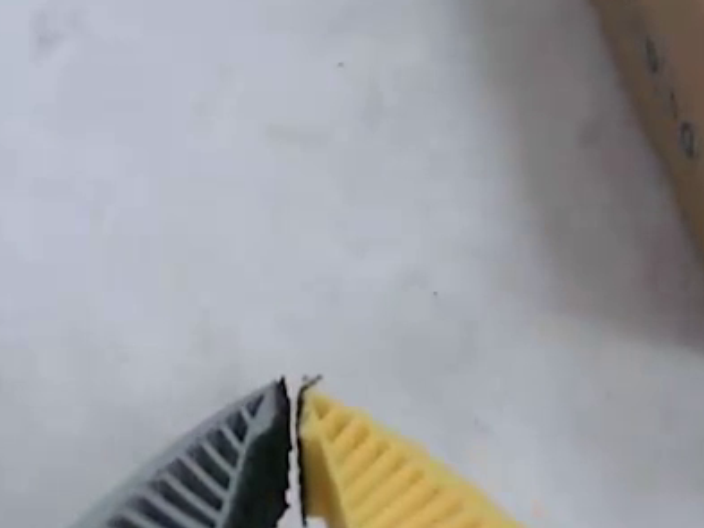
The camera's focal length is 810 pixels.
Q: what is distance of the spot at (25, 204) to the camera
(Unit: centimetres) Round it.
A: 23
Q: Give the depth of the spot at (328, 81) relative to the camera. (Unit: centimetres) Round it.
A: 22
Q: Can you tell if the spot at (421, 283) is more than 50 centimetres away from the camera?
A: no
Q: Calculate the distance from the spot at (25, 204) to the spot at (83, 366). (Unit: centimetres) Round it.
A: 6
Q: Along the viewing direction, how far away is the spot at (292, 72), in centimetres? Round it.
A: 23
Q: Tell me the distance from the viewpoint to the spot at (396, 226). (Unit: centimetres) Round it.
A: 20
